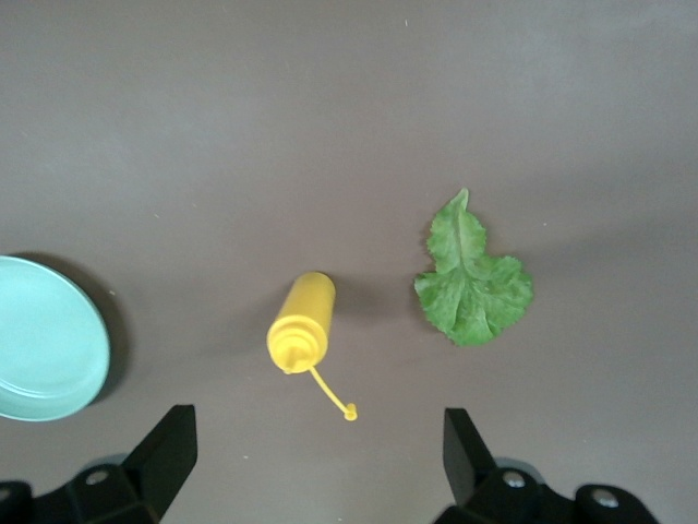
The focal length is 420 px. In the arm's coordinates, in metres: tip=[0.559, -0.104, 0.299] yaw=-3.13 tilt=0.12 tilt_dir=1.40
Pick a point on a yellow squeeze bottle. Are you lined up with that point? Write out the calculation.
Yellow squeeze bottle: pixel (299, 332)
Where the gripper would land: (345, 254)
Offset right in the picture ~ -0.031 m
Offset up in the picture ~ -0.031 m
Picture right, in the arm's axes = (cos(yaw), sin(yaw)) = (cos(-3.13), sin(-3.13)) = (-1.000, -0.012)
Picture up, in the arm's axes = (-sin(yaw), cos(yaw)) = (0.012, -1.000)
Move = offset right * picture right + offset up * picture up = -0.031 * (-1.000, -0.012) + (-0.031) * (0.012, -1.000) = (0.031, 0.031) m
Target = tip + move = (0.559, -0.104) + (0.031, 0.031) = (0.590, -0.073) m
Length of the move = sqrt(0.031**2 + 0.031**2) = 0.044 m
Lined up (within 0.02 m)? 0.044 >= 0.02, so no
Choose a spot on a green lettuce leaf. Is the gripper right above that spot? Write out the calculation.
Green lettuce leaf: pixel (476, 294)
Where the gripper would land: (345, 254)
Offset right in the picture ~ 0.141 m
Offset up in the picture ~ -0.043 m
Picture right, in the arm's axes = (cos(yaw), sin(yaw)) = (cos(-3.13), sin(-3.13)) = (-1.000, -0.012)
Picture up, in the arm's axes = (-sin(yaw), cos(yaw)) = (0.012, -1.000)
Move = offset right * picture right + offset up * picture up = 0.141 * (-1.000, -0.012) + (-0.043) * (0.012, -1.000) = (-0.142, 0.041) m
Target = tip + move = (0.559, -0.104) + (-0.142, 0.041) = (0.417, -0.063) m
Length of the move = sqrt((-0.142)**2 + 0.041**2) = 0.148 m
Lined up (within 0.02 m)? 0.148 >= 0.02, so no
